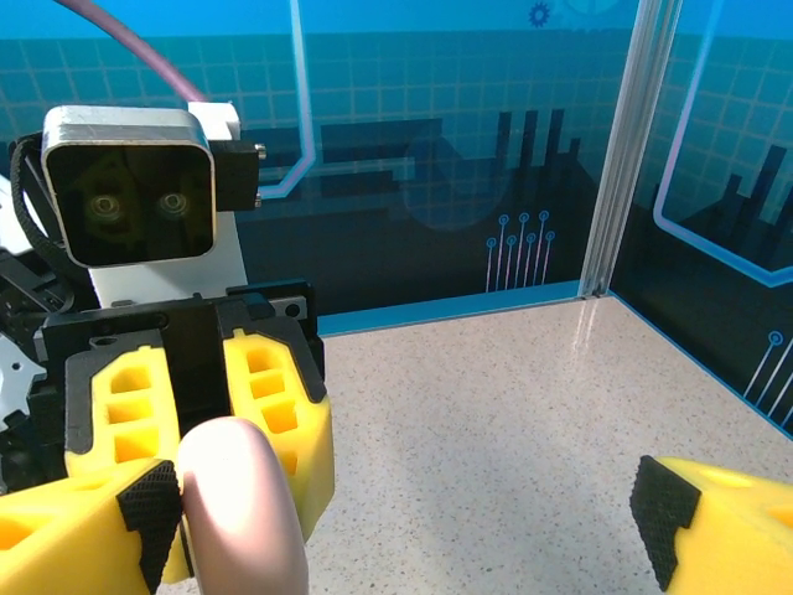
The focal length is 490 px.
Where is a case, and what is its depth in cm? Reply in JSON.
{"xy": [242, 513], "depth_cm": 9.2}
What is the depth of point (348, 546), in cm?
45.2
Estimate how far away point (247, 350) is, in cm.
15.4
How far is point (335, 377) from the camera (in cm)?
65.8
